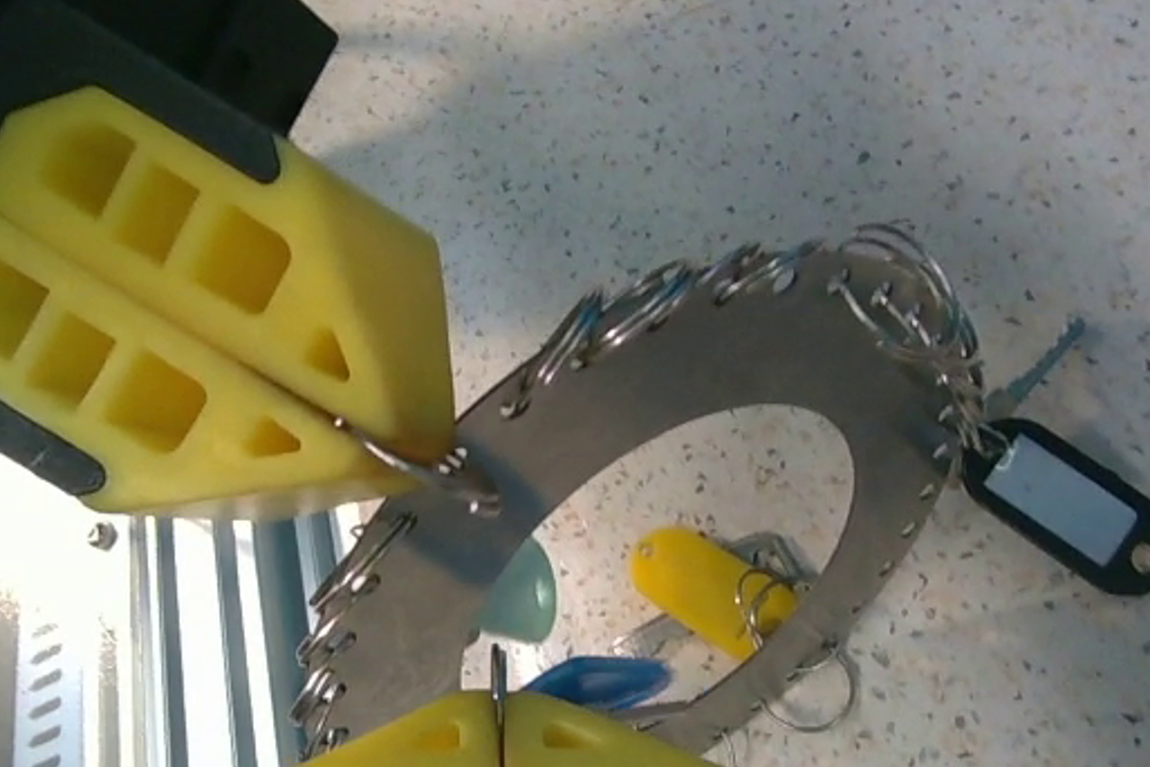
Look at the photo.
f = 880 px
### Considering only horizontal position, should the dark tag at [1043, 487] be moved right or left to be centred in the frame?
Left

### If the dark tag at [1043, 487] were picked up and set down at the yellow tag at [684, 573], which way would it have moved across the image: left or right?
Left

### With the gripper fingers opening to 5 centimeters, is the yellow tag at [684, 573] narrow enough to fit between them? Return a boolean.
True

